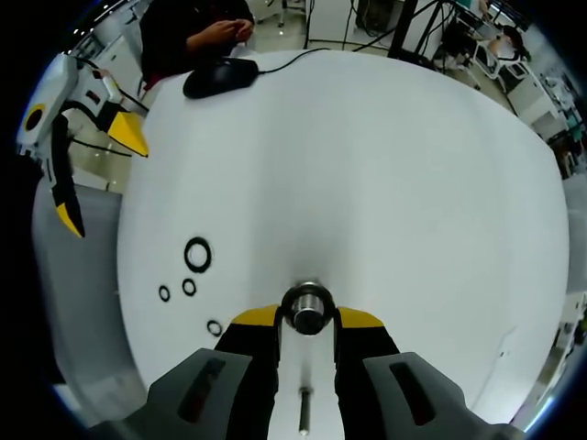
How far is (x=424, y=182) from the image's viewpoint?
0.559 feet

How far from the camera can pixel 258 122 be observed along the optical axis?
18.8cm

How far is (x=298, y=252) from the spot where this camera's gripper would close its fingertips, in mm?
56

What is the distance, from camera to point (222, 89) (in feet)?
0.624

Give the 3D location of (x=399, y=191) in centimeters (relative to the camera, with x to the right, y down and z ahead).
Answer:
(9.6, -3.2, 17.0)

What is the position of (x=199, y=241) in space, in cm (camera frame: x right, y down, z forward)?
(-10.0, 1.7, 17.3)

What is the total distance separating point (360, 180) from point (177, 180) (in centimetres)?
19.6

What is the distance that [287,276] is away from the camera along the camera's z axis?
165 mm

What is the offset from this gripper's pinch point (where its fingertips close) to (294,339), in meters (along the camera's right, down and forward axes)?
(-0.010, 0.044, 0.030)

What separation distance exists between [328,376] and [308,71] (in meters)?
0.353

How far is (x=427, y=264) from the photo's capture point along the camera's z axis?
15.9 cm

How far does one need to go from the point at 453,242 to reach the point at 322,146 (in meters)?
0.172

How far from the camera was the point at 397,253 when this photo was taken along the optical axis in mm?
162

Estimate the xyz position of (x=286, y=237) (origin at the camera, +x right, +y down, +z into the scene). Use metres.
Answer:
(-0.012, 0.012, 0.170)

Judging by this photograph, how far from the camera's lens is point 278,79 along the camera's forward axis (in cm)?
19.7

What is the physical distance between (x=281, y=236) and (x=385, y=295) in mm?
110

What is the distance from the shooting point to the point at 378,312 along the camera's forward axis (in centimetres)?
15.6

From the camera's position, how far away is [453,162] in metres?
0.172

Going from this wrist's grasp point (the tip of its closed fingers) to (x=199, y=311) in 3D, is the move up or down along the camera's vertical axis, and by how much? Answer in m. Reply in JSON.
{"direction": "down", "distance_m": 0.026}

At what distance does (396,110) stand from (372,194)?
4.69 inches

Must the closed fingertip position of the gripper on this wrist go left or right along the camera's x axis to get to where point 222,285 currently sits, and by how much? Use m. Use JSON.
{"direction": "left", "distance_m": 0.078}

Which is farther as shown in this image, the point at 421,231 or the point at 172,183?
the point at 172,183

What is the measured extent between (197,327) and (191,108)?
271mm
